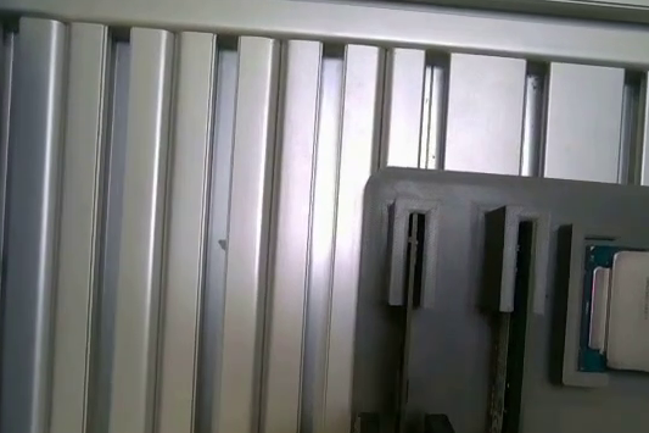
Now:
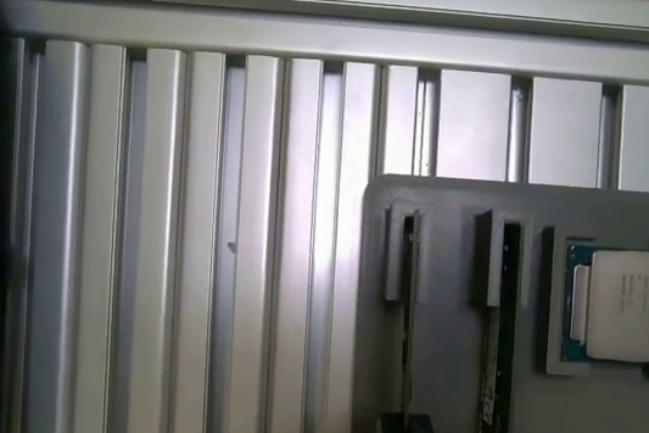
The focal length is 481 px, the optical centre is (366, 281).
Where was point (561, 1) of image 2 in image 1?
out of view
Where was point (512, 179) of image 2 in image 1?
[525, 173]
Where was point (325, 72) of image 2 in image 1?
[325, 55]
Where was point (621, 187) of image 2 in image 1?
[644, 182]
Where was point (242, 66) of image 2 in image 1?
[234, 48]
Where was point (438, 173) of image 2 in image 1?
[447, 166]
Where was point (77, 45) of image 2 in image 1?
[54, 24]
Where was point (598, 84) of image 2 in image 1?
[620, 70]
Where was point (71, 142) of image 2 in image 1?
[48, 129]
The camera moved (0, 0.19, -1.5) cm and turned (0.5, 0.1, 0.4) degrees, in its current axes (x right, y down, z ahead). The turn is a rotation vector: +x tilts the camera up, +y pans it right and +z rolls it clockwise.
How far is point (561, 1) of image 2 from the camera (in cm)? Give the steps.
In image 1: out of view, so can't triangulate
Depth ~ 20.2 cm
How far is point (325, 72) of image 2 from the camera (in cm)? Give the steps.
In image 1: (325, 55)
Lens distortion: small
With the camera's turn undone = (325, 55) rotated by (-0.5, -0.1, -0.4) degrees = (323, 60)
Parallax in y = 60 - 72 = -12 px
Pixels from centre = 60 - 281 = -221 px
Depth = (focal length * move down - pixels from centre * move ahead) / parallax = (481 * 0.19 - (-221) * (-1.5)) / (-12) = (91.39 - 331.5) / (-12) = -240.11 / (-12) = 20.0 cm
